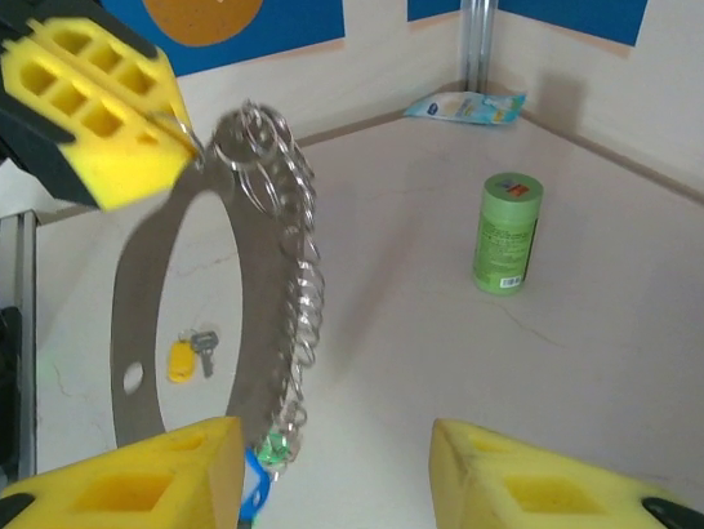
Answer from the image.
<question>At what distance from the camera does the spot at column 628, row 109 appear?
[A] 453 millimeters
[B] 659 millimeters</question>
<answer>[B] 659 millimeters</answer>
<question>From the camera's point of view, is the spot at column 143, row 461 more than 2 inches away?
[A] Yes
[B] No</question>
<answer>[A] Yes</answer>
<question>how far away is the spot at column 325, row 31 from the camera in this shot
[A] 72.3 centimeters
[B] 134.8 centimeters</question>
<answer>[A] 72.3 centimeters</answer>
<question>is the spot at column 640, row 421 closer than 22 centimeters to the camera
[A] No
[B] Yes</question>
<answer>[A] No</answer>
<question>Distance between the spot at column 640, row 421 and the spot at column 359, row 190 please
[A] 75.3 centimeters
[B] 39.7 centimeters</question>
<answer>[B] 39.7 centimeters</answer>
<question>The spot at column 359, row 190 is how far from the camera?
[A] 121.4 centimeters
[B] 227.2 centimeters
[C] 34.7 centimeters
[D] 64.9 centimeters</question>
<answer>[D] 64.9 centimeters</answer>
